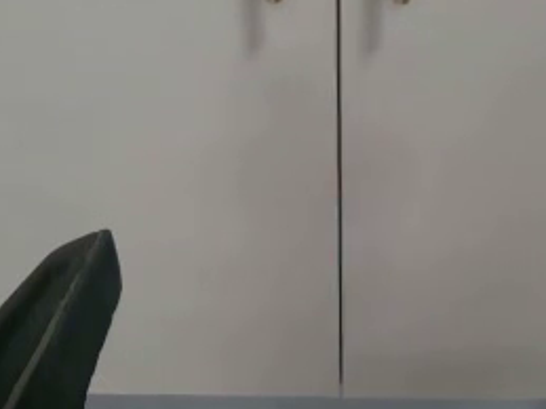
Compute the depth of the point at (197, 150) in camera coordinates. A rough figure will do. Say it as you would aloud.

Fifty-seven centimetres

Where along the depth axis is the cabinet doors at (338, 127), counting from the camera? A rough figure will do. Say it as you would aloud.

Fifty-five centimetres

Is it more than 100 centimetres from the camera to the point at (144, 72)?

No

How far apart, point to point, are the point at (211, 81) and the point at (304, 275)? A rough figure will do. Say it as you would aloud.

Twenty-one centimetres

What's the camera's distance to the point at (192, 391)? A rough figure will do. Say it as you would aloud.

Seventy-seven centimetres

